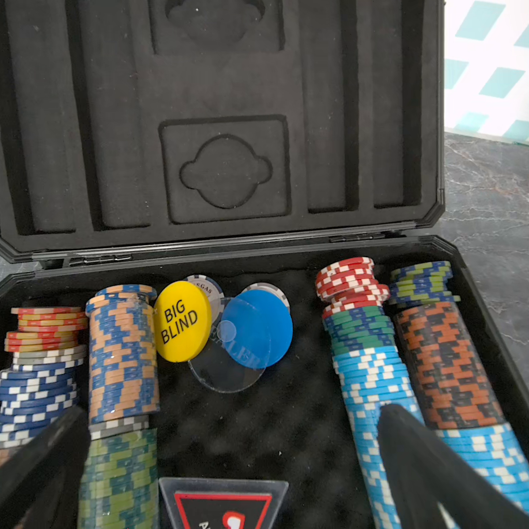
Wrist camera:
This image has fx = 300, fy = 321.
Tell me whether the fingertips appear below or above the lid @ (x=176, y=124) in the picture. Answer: below
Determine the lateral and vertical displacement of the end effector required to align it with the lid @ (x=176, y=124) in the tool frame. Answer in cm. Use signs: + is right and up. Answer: -3.9, 7.2
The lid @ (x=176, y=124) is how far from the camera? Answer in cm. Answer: 20.9
